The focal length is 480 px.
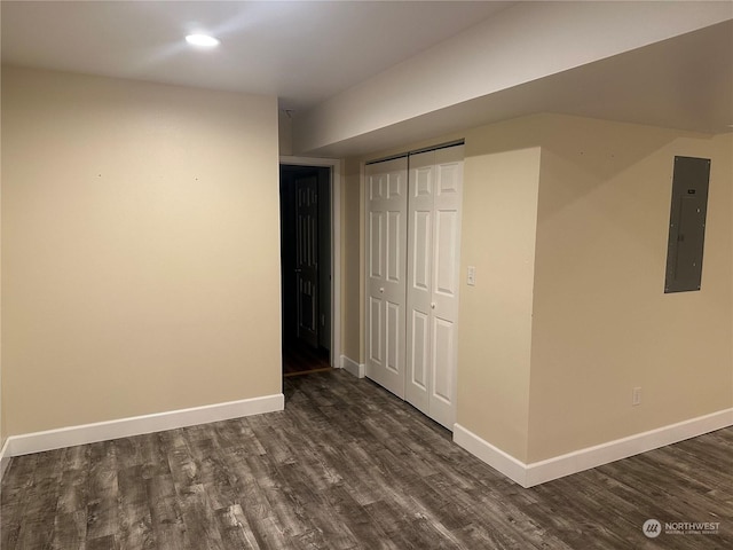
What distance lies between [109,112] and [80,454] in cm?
224

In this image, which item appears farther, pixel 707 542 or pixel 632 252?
pixel 632 252

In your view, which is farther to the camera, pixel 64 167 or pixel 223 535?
pixel 64 167

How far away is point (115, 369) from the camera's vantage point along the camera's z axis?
3.30m

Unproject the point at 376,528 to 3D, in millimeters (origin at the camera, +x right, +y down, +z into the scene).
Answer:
(49, 1274, 2393)

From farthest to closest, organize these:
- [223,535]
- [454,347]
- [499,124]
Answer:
1. [454,347]
2. [499,124]
3. [223,535]

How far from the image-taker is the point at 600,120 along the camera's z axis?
8.96 feet

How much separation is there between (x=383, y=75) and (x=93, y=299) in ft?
7.89

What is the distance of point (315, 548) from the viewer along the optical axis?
88.5 inches

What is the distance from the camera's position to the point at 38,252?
303cm

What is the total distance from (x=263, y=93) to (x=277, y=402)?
93.8 inches

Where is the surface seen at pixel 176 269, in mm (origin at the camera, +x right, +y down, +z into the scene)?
(-1353, -37, 3400)

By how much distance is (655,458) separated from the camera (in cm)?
313

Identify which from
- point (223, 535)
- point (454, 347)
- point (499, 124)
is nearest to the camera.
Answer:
point (223, 535)

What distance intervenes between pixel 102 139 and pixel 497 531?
332 cm

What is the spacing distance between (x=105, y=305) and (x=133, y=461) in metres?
1.04

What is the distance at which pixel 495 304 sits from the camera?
291 cm

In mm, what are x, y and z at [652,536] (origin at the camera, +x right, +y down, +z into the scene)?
(1421, 1301, 2369)

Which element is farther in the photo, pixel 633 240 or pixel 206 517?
pixel 633 240

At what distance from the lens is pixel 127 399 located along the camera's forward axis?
336 centimetres

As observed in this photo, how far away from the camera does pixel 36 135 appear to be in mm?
2977

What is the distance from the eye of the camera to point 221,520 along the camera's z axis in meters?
2.44

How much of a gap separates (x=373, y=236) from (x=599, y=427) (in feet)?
7.73
